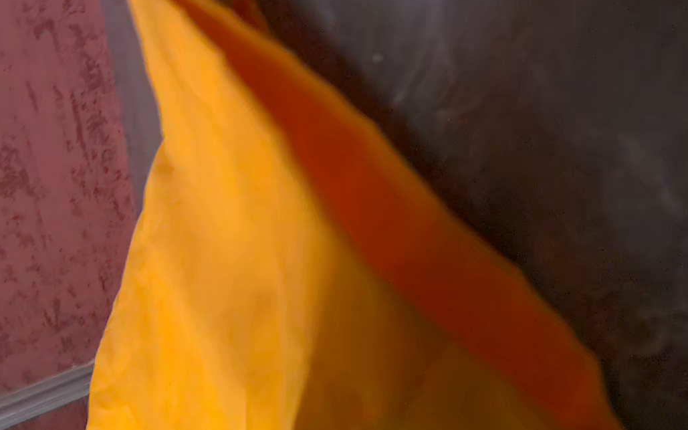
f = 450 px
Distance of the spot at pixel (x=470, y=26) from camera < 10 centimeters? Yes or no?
Yes

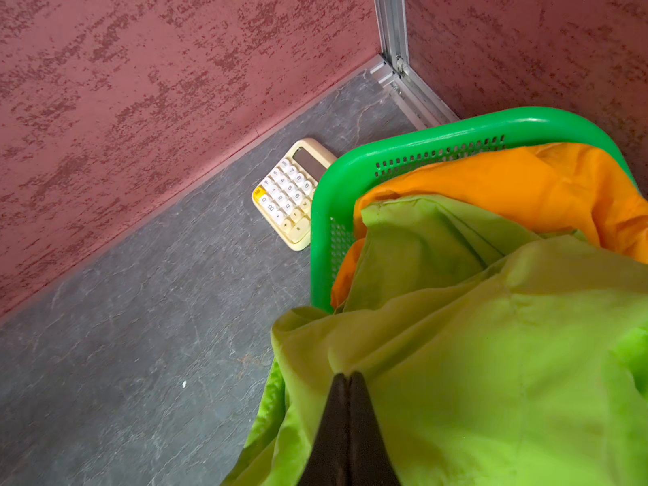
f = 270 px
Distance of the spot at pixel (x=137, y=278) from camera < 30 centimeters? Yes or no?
No

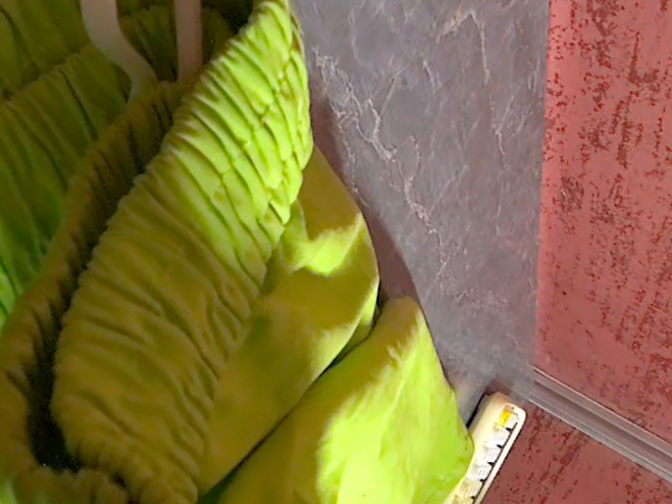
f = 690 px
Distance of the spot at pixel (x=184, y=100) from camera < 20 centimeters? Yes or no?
Yes

